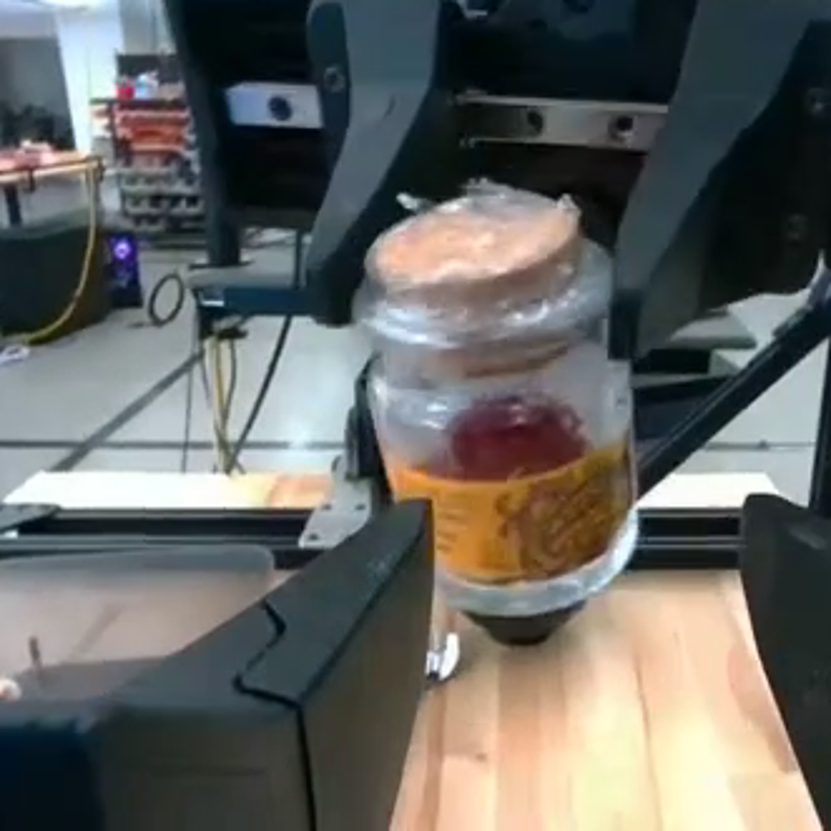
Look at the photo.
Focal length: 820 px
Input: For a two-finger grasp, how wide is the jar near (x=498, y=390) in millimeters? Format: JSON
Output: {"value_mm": 38}
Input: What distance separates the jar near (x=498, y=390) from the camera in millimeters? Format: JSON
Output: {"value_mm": 112}
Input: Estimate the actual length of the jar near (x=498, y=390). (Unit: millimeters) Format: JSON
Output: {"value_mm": 66}
